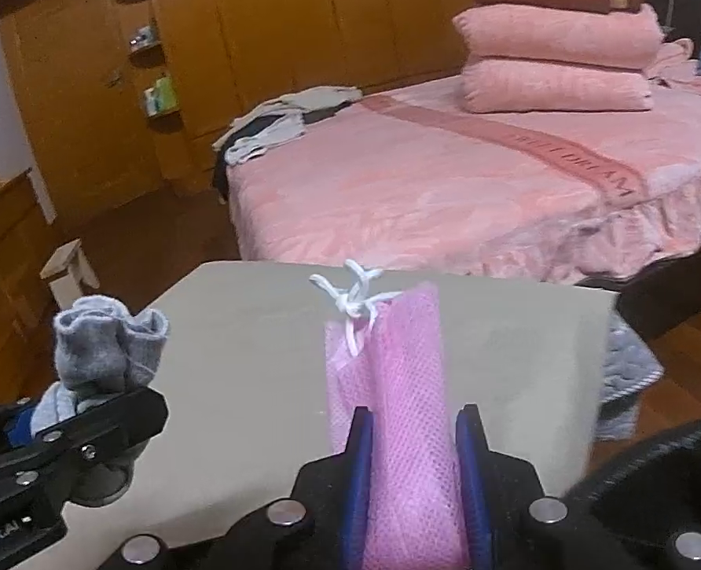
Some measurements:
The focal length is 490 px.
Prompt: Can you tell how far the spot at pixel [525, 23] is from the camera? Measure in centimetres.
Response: 117.7 cm

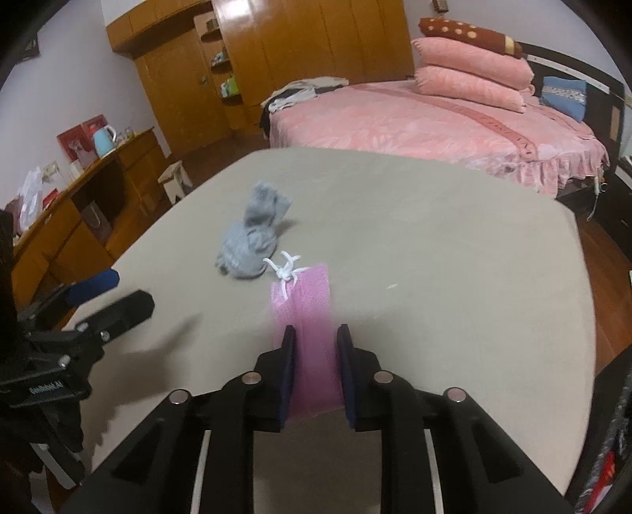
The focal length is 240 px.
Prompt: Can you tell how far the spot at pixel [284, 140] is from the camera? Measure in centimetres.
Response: 78.0 cm

